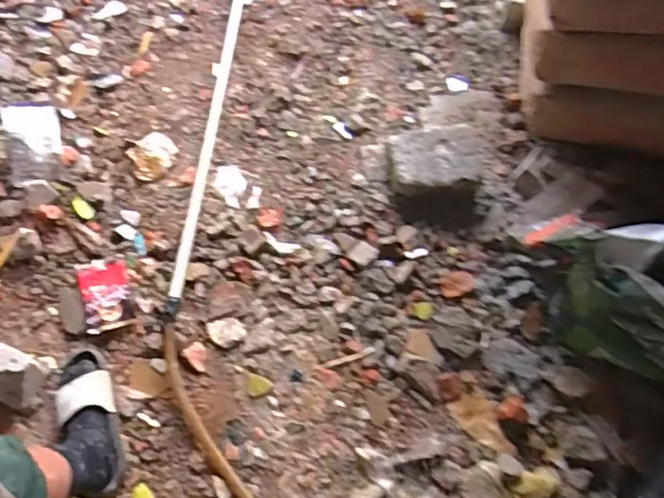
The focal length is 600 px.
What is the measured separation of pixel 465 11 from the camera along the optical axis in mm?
1693

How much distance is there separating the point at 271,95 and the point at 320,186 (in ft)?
1.005

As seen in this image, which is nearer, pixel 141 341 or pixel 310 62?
pixel 141 341

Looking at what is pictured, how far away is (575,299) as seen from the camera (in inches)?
48.25

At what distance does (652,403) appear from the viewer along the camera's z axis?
4.026 feet

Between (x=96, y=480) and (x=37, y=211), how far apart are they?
612mm

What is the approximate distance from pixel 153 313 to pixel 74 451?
32.3cm

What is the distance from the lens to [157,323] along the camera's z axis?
1.243 m

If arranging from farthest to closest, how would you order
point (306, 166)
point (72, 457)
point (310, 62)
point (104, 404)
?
point (310, 62) → point (306, 166) → point (104, 404) → point (72, 457)

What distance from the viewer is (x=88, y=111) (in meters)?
1.456

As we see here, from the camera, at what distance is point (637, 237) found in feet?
3.634

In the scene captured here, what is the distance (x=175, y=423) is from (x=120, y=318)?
0.246m

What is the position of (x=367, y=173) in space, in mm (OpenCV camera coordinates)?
(82, -180, 1420)

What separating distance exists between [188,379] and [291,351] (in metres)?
0.217

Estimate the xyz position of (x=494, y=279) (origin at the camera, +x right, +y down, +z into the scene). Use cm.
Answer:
(35.1, 6.5, 134.4)

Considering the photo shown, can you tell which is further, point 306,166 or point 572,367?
point 306,166

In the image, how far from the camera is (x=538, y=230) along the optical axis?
1.275m

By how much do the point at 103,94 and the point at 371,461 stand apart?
108.3 cm

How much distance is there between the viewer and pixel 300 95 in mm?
1538

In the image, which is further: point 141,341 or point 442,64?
point 442,64

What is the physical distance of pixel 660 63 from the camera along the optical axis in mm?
1187

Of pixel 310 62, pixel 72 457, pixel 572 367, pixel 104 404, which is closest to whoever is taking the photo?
pixel 72 457

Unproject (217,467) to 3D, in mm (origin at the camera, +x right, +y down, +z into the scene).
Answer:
(-220, 414, 1152)
